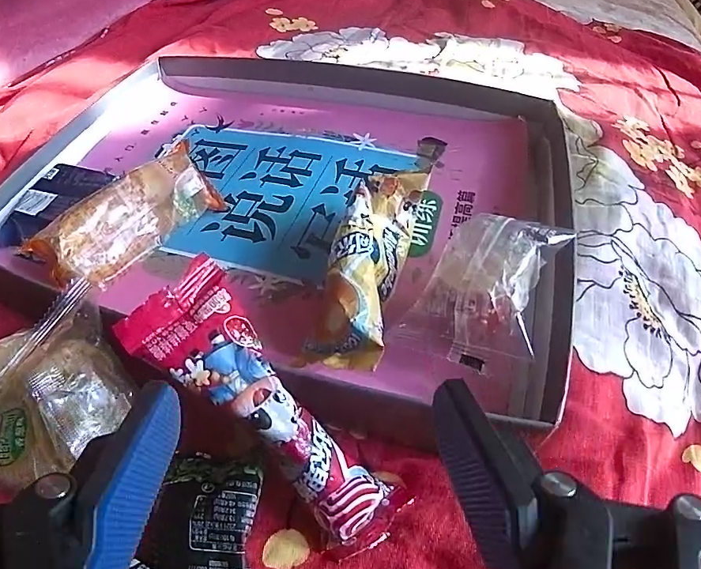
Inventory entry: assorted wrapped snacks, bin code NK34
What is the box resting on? A red patterned cloth
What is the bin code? NK34
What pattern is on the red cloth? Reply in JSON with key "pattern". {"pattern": "floral"}
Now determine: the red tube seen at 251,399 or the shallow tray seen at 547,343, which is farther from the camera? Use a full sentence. Looking at the red tube seen at 251,399 and the shallow tray seen at 547,343, the one further back is the shallow tray.
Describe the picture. Several packaged snacks lie in and around a shallow box on a red flowered cloth, with two gripper fingers in the foreground.
